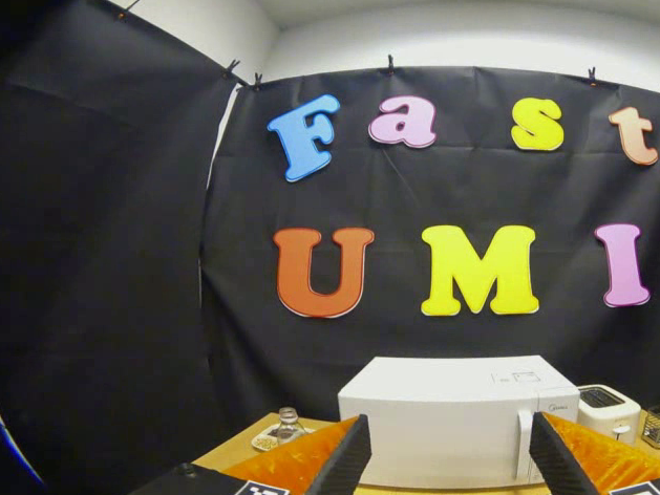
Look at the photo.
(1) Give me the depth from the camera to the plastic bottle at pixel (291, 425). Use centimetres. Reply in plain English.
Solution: 47.8 cm, roughly.
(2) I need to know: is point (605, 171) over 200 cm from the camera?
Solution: no
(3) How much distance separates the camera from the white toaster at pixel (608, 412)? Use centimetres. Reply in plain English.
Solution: That's 37.8 cm.
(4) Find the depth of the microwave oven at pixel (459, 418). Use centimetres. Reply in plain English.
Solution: Looks like 42.5 cm.
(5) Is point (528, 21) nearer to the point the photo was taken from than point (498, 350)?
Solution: no
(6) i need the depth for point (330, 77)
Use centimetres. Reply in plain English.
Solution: Approximately 121.7 cm.
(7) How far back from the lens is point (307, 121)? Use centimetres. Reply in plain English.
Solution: About 119.5 cm from the camera.
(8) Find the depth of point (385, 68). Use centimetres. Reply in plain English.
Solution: It's 116.0 cm away.
